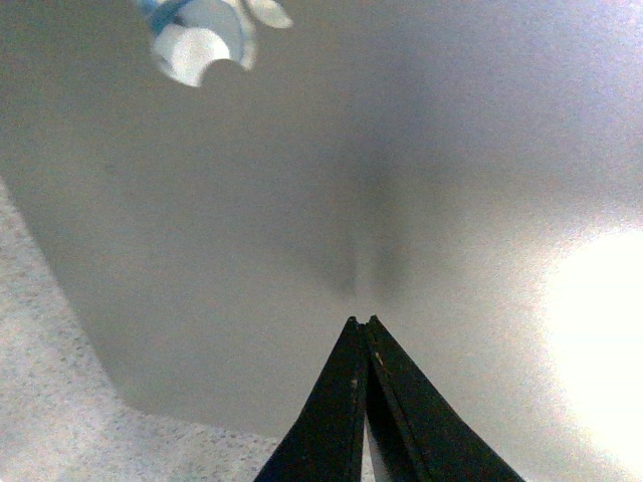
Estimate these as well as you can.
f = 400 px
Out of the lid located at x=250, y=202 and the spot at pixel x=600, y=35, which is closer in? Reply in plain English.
The lid located at x=250, y=202 and the spot at pixel x=600, y=35 differ in depth, and the closer of them is the spot at pixel x=600, y=35.

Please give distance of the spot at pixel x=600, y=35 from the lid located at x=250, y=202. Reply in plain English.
In the real scene, the spot at pixel x=600, y=35 and the lid located at x=250, y=202 are separated by 8.5cm, point to point.

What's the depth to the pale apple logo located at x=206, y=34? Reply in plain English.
From the viewpoint of this photo, the pale apple logo located at x=206, y=34 is 9.6cm away.

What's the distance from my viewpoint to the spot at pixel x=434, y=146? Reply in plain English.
Along the camera's viewing axis, the spot at pixel x=434, y=146 is 8.8cm out.

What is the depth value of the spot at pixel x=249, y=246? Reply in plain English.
From the look of it, the spot at pixel x=249, y=246 is 12.0cm from the camera.

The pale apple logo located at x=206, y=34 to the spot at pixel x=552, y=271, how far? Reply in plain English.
The segment joining the pale apple logo located at x=206, y=34 and the spot at pixel x=552, y=271 has a length of 9.9cm.

